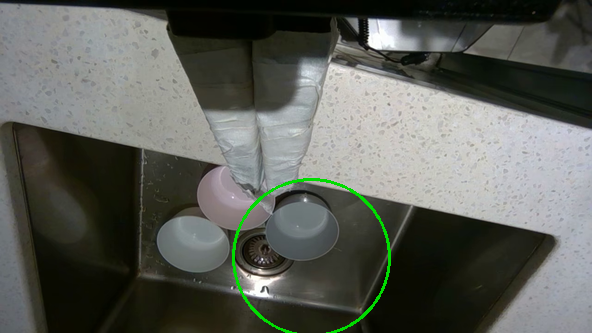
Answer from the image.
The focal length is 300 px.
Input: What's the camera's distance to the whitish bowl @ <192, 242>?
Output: 21.1 inches
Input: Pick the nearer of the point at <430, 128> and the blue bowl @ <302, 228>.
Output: the point at <430, 128>
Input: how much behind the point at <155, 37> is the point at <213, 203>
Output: 11.4 inches
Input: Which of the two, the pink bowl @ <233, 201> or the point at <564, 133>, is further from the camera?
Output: the pink bowl @ <233, 201>
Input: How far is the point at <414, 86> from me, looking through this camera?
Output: 8.3 inches
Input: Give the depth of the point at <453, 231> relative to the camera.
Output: 16.4 inches
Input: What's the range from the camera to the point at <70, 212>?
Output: 13.4 inches
